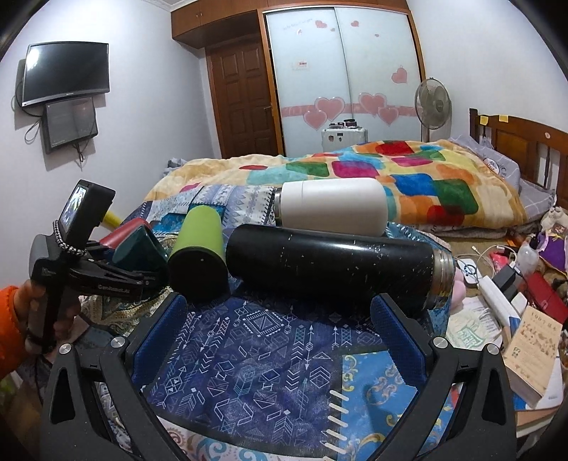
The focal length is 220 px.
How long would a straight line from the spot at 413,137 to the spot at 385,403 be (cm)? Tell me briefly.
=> Just about 231.0 cm.
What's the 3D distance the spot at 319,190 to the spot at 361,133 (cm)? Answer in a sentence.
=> I get 158.4 cm.
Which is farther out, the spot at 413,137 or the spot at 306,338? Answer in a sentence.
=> I'd go with the spot at 413,137.
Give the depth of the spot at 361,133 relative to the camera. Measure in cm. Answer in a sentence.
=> That's 151.1 cm.
